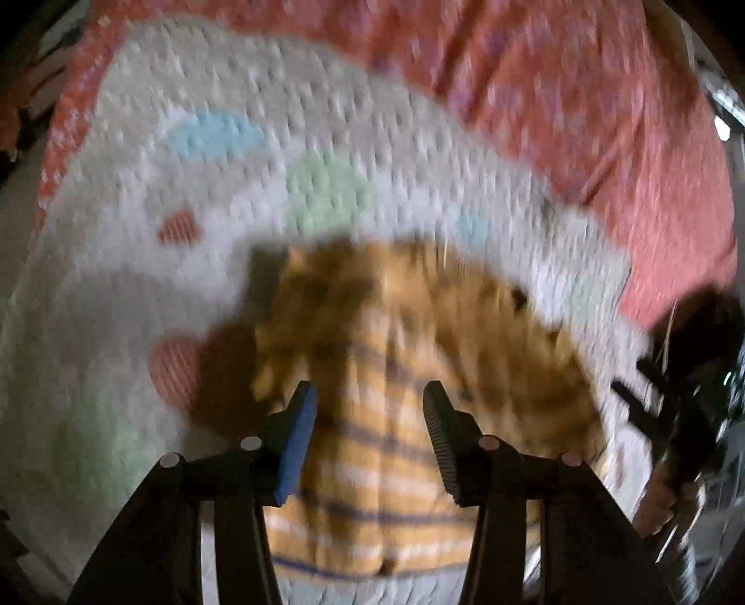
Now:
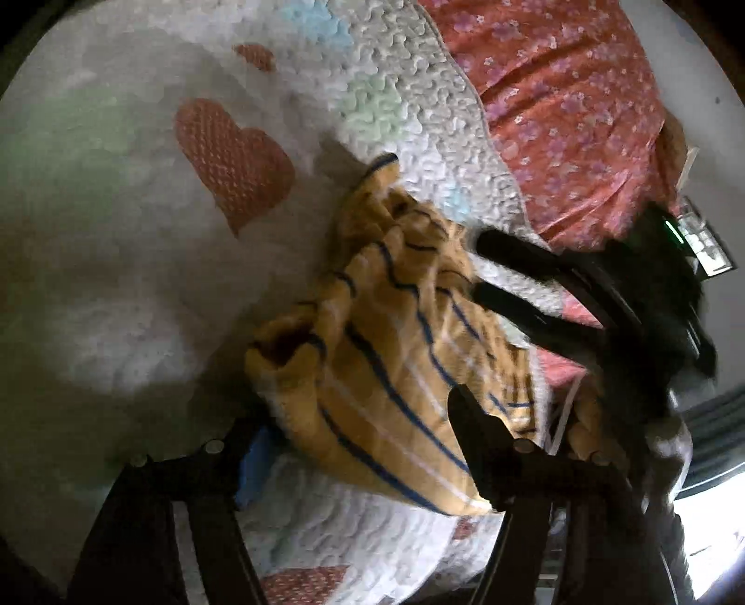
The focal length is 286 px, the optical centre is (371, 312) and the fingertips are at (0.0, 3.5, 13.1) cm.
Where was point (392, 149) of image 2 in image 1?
[370, 218]
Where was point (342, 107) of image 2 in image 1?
[293, 218]
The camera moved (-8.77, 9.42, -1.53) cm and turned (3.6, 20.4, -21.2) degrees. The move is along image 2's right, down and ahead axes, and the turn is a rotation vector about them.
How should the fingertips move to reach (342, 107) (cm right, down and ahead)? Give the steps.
In image 1: (293, 218)
Lens distortion: large, but it mostly cancels out here
Without the rotation = (293, 218) rotated by (-3.6, -20.4, 21.2) degrees = (217, 180)
Disparity in x = 217 − 342 = -125 px
Pixels from centre = 217 − 371 = -154 px
Depth = (focal length × move right − pixels from centre × move ahead) ÷ disparity = (286 × (-8.77) − (-154) × (-1.53)) ÷ (-125) = (-2508.22 − 235.62) ÷ (-125) = -2743.84 ÷ (-125) = 22.0 cm
Right of the camera ≈ -2.8 cm
Down from the camera ≈ -19.5 cm
Offset = (right, down, depth) − fingertips = (-2.8, -19.5, 22.0) − (0.0, 3.5, 13.1) = (-2.8, -23.0, 8.9) cm
Would closing now pinch that exact spot? no
